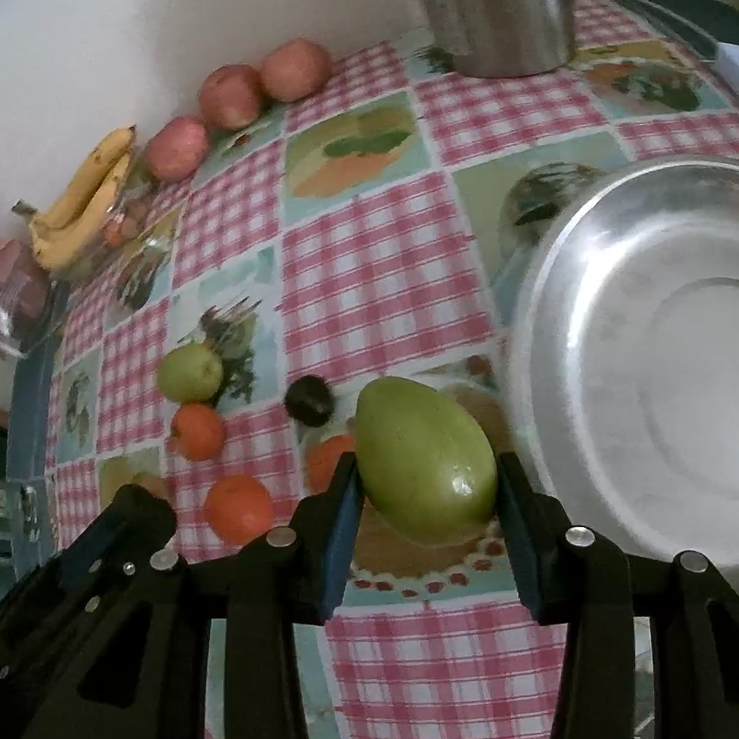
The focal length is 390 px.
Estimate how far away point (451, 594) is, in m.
0.163
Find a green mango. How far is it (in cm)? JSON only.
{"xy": [425, 458], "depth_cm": 9.7}
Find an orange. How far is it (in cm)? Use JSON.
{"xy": [239, 508], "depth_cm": 17.6}
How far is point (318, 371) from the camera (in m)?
0.219
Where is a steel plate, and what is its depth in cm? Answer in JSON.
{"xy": [710, 374], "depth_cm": 15.7}
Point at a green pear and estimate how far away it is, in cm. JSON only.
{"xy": [189, 374], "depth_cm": 21.2}
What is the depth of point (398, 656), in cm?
15.9
